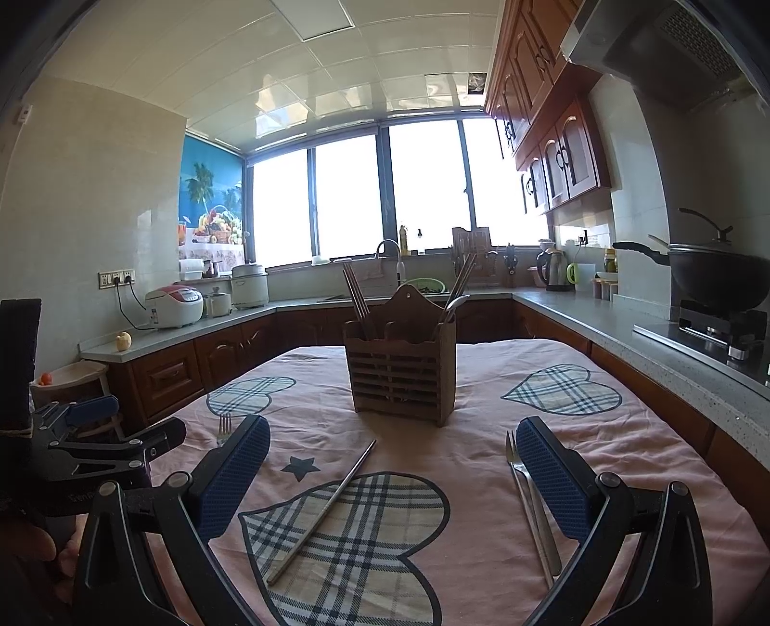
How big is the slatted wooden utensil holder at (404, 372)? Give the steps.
Physical size ≈ 18.9 cm
Edges: (400, 288), (400, 415)
Size in the image = 415 − 288 = 127 px
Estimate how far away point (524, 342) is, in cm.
72.5
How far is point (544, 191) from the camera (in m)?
1.44
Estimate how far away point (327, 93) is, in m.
1.58
